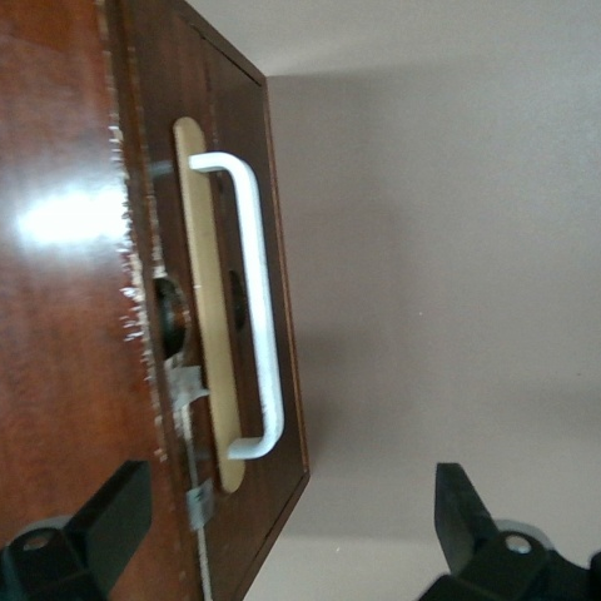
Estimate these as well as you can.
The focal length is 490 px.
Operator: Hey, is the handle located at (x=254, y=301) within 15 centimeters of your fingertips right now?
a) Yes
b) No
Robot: a) Yes
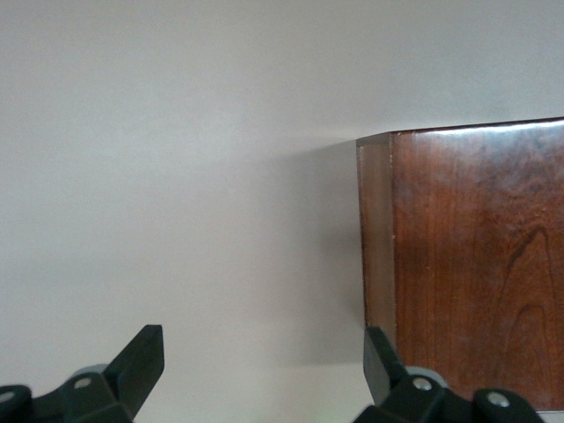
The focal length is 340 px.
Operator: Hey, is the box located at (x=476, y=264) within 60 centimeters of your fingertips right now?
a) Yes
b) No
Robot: a) Yes
